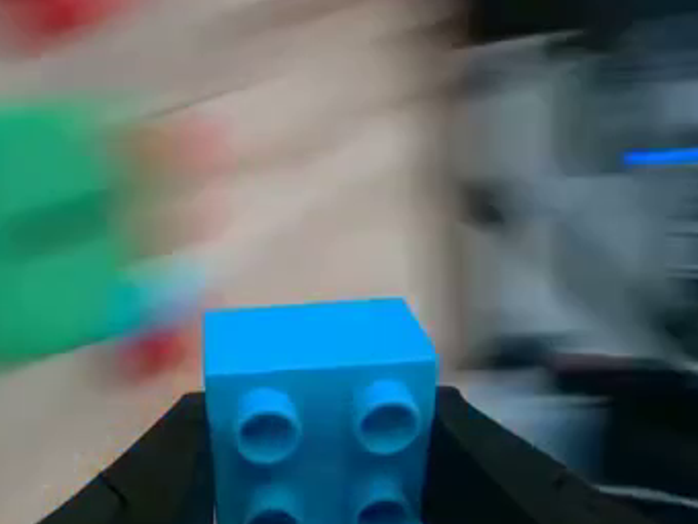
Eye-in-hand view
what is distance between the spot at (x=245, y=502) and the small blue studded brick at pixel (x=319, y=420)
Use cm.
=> approximately 1.7 cm
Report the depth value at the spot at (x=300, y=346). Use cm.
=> approximately 9.2 cm
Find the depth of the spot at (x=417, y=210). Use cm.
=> approximately 58.0 cm
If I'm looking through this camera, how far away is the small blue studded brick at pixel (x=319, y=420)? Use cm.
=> approximately 8.9 cm
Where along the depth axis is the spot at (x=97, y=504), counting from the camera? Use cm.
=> approximately 6.4 cm
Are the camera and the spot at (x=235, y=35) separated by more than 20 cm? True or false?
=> true
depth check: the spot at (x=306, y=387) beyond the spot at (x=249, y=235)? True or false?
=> false
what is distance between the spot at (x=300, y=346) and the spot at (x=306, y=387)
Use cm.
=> approximately 0.7 cm
